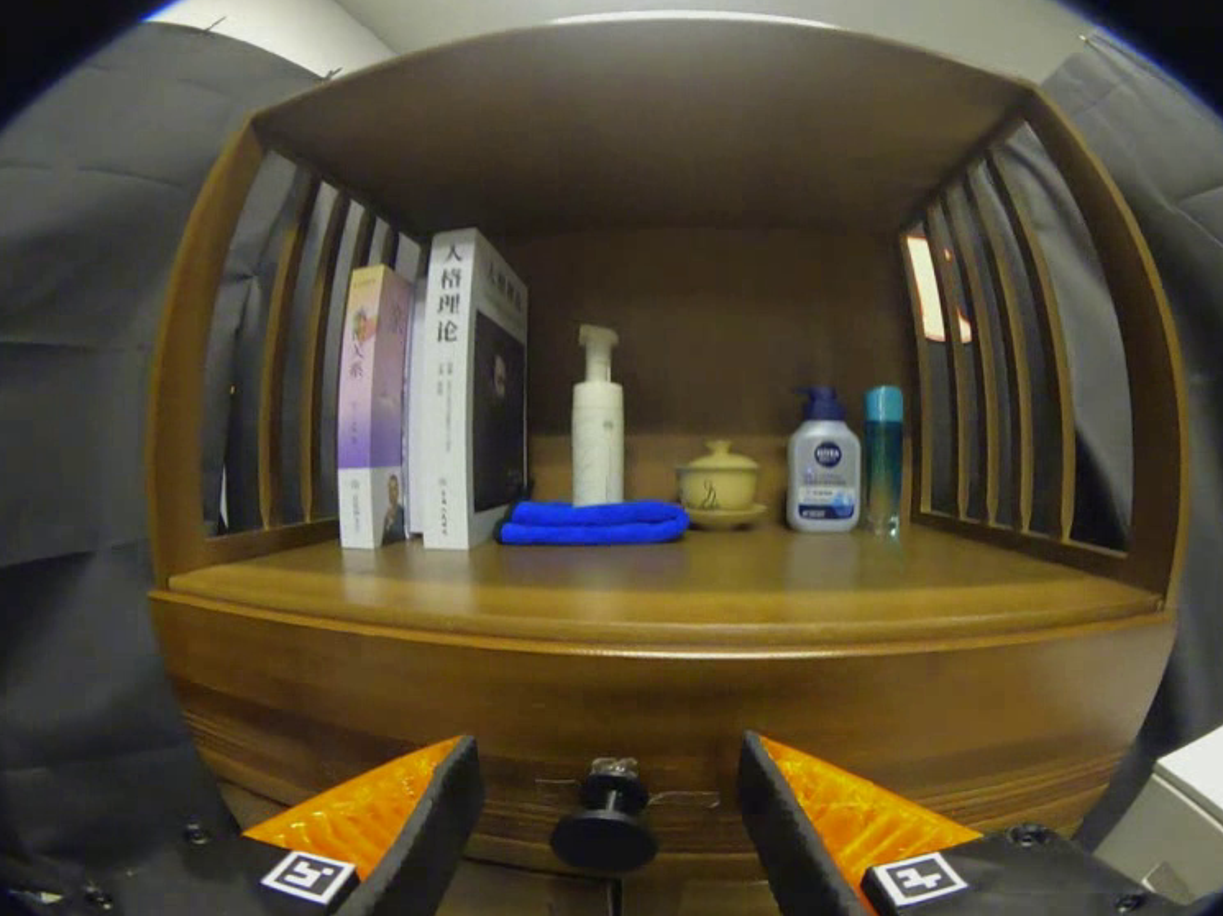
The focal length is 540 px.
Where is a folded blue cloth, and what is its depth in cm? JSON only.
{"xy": [595, 516], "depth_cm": 37.8}
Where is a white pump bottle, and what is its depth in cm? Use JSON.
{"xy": [596, 422], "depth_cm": 42.7}
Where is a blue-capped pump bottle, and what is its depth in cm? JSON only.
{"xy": [823, 467], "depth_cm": 41.8}
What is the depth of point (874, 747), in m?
0.18
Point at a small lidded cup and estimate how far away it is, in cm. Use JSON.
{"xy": [719, 485], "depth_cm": 43.1}
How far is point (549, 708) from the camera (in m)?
0.19
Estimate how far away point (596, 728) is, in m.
0.19
